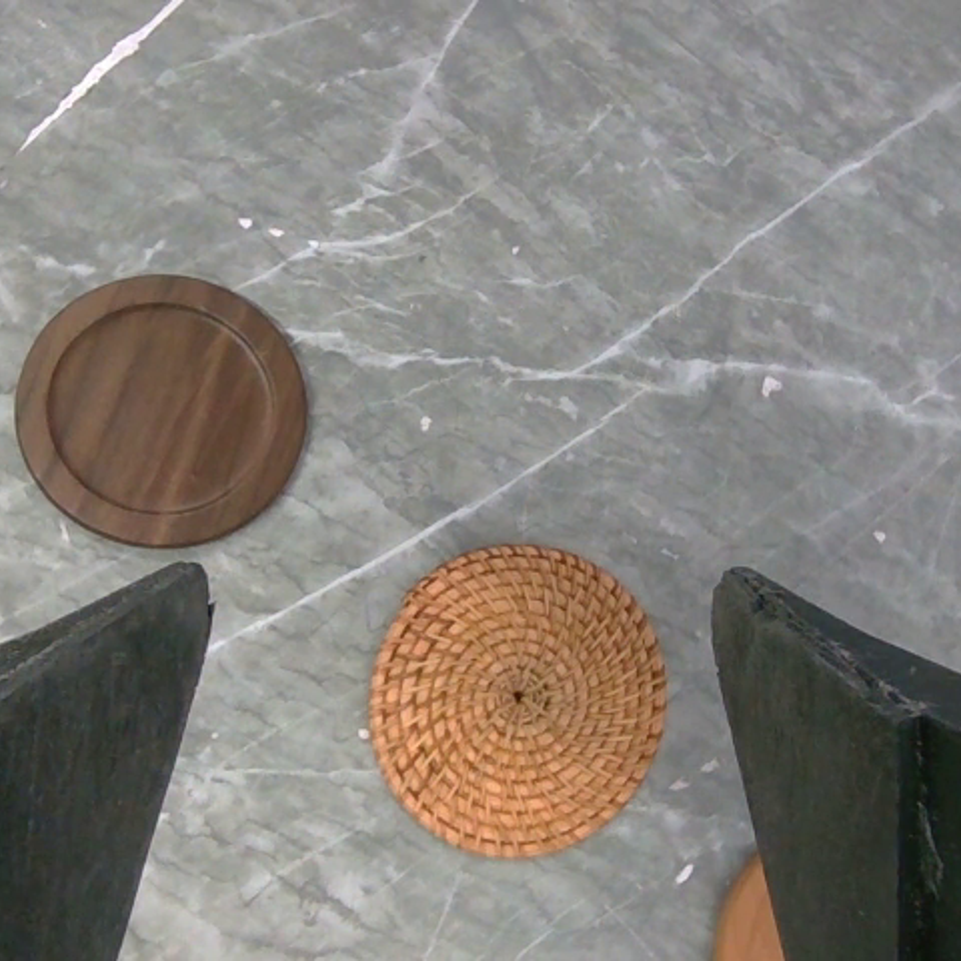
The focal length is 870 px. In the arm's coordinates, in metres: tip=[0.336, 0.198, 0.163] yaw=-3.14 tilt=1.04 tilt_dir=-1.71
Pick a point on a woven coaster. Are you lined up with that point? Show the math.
Woven coaster: at (519, 703)
Going straight down, the gripper lands at: (370, 597)
Gap right in the picture ~ 0.052 m
Gap up in the picture ~ -0.036 m
Picture right, in the arm's axes = (cos(yaw), sin(yaw)) = (cos(-3.14), sin(-3.14)) = (-1.000, -0.002)
Picture up, in the arm's axes = (-sin(yaw), cos(yaw)) = (0.002, -1.000)
Move = gap right * picture right + gap up * picture up = 0.052 * (-1.000, -0.002) + (-0.036) * (0.002, -1.000) = (-0.052, 0.036) m
New position = tip + move = (0.336, 0.198) + (-0.052, 0.036) = (0.284, 0.234) m
Distance to move = sqrt((-0.052)**2 + 0.036**2) = 0.063 m
Lined up (within 0.02 m)? 0.063 >= 0.02, so no
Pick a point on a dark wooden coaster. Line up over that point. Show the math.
Dark wooden coaster: at (161, 411)
Going straight down, the gripper lands at: (370, 597)
Gap right in the picture ~ -0.070 m
Gap up in the picture ~ 0.059 m
Picture right, in the arm's axes = (cos(yaw), sin(yaw)) = (cos(-3.14), sin(-3.14)) = (-1.000, -0.002)
Picture up, in the arm's axes = (-sin(yaw), cos(yaw)) = (0.002, -1.000)
Move = gap right * picture right + gap up * picture up = -0.070 * (-1.000, -0.002) + 0.059 * (0.002, -1.000) = (0.070, -0.059) m
New position = tip + move = (0.336, 0.198) + (0.070, -0.059) = (0.406, 0.139) m
Distance to move = sqrt(0.070**2 + (-0.059)**2) = 0.092 m
Already lined up (within 0.02 m)? 0.092 >= 0.02, so no
